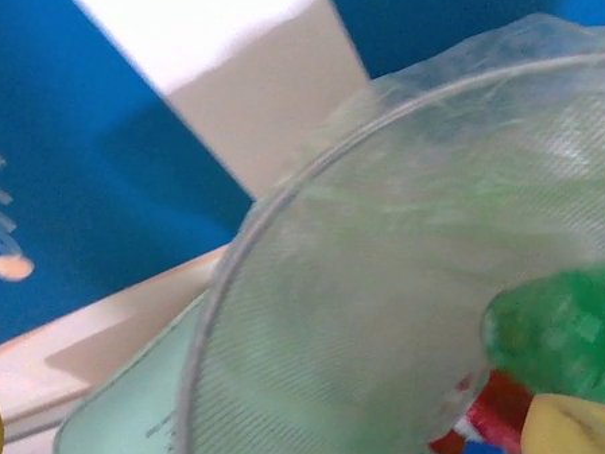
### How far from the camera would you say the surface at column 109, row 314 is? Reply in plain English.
Roughly 532mm.

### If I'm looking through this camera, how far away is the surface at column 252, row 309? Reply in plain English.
Roughly 245mm from the viewpoint.

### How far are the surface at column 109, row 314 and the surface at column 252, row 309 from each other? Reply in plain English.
roughly 341mm

